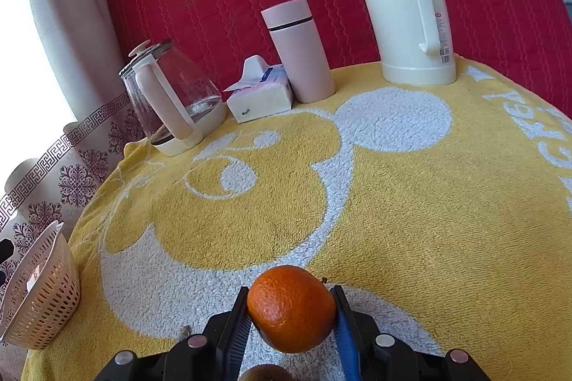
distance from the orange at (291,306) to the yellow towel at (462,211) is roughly 5.1 inches
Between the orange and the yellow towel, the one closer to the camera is the orange.
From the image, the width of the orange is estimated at 1.3 inches.
